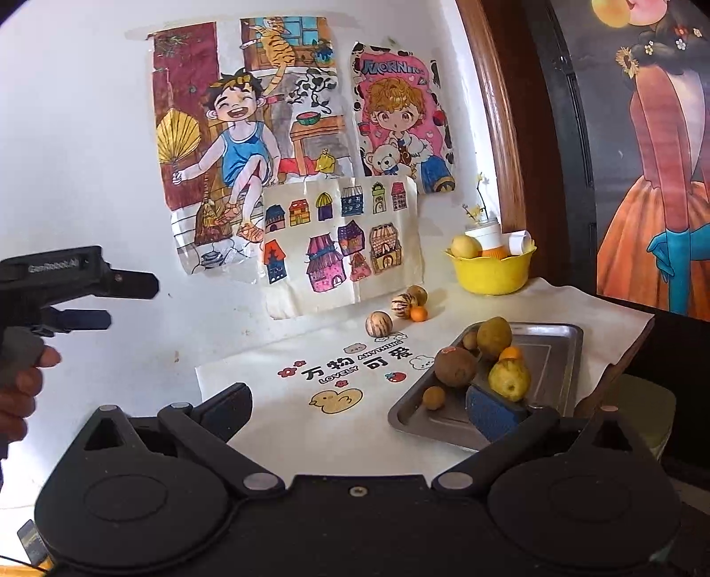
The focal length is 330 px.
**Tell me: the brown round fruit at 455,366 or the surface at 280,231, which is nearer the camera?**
The brown round fruit at 455,366.

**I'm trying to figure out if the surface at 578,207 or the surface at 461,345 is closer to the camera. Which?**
The surface at 461,345.

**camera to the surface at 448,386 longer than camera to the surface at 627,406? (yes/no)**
No.

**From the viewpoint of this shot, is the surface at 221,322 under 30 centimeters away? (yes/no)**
No.

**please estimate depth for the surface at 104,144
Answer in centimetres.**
Approx. 41.4 centimeters.

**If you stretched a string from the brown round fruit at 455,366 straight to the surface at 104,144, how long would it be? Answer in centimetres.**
Approx. 68.5 centimeters.

